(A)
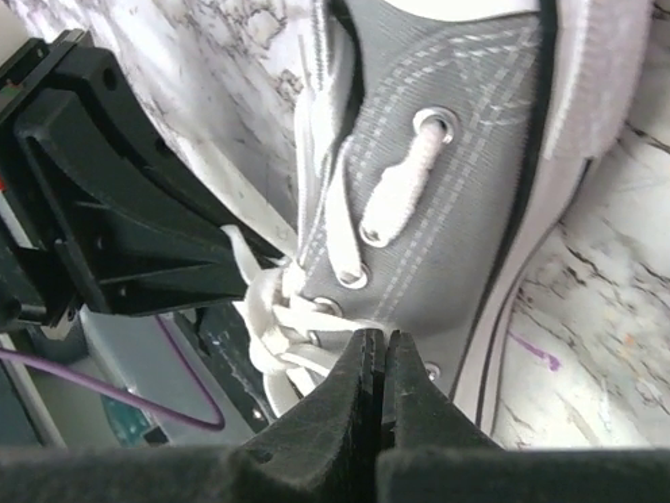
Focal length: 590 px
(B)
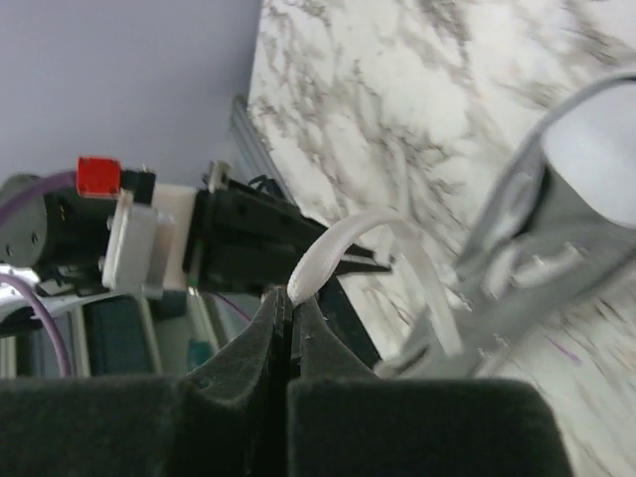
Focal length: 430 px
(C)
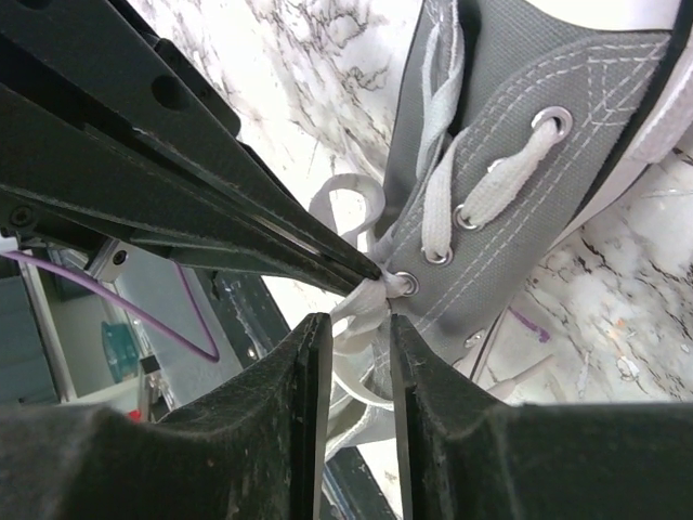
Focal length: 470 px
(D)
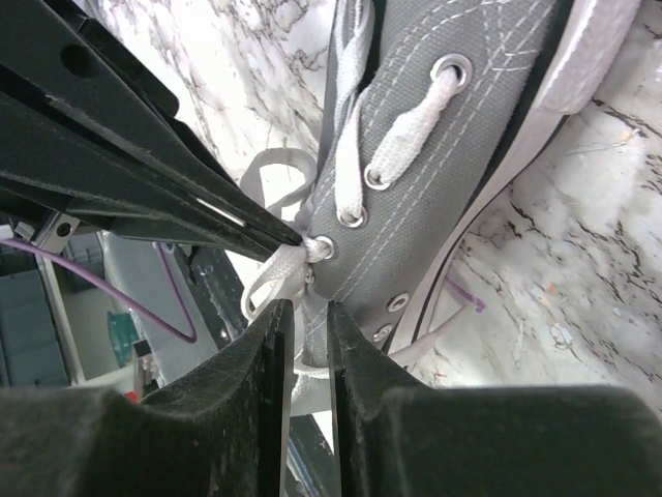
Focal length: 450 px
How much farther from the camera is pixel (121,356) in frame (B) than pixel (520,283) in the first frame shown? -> 193.6 centimetres
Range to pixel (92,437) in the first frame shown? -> ~218.6 centimetres
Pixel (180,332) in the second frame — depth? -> ~249.9 centimetres
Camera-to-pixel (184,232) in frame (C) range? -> ~12.8 centimetres
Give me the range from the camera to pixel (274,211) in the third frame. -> ~13.5 centimetres
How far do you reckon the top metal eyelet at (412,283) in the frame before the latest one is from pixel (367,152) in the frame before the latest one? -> ~11.0 centimetres
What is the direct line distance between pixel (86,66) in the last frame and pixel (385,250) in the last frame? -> ~9.7 centimetres
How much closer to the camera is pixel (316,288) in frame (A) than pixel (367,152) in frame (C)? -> 8.1 centimetres
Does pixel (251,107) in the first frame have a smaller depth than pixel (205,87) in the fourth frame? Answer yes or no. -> yes
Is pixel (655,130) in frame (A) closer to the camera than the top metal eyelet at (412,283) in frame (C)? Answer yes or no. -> yes
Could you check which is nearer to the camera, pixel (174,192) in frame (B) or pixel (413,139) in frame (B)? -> pixel (174,192) in frame (B)
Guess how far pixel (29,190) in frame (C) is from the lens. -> ~10.8 centimetres
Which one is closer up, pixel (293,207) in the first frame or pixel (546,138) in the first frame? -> pixel (546,138) in the first frame
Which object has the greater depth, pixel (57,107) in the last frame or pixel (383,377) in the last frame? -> pixel (57,107) in the last frame
